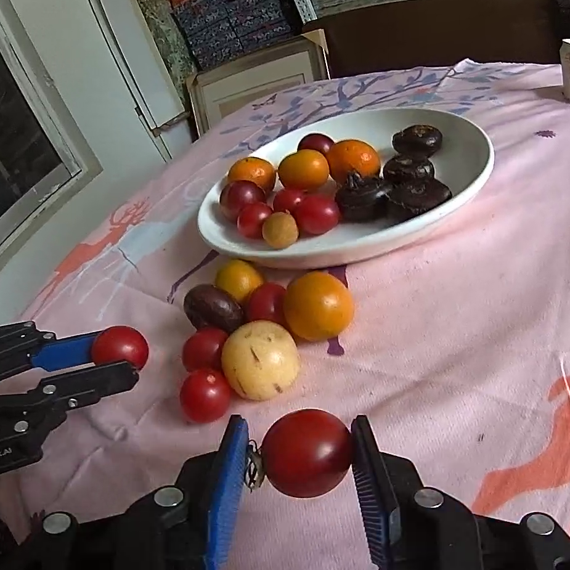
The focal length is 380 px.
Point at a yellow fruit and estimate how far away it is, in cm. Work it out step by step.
Location: (261, 361)
Endpoints: (242, 324), (277, 394)
Span in pixels = √((277 - 242)² + (394 - 324)²) = 78 px
Actual span ≈ 4.1 cm
Distance = focal length × actual span / span in pixels = 380 × 4.1 / 78 = 20.0 cm
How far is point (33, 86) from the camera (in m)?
0.93
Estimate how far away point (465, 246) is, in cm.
23.0
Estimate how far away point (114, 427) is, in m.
0.22
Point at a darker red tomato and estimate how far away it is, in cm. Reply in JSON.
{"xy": [307, 453], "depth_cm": 11.1}
